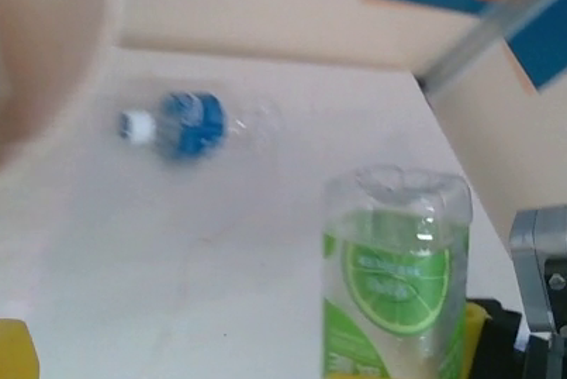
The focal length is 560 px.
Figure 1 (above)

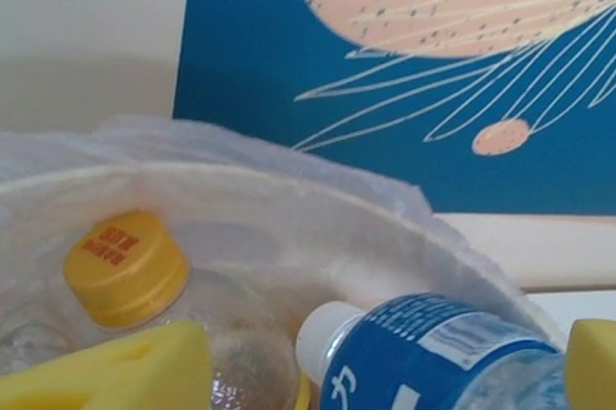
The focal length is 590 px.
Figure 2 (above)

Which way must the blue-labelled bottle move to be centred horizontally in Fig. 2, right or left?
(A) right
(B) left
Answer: B
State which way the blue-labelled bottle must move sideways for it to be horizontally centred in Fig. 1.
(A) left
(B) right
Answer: B
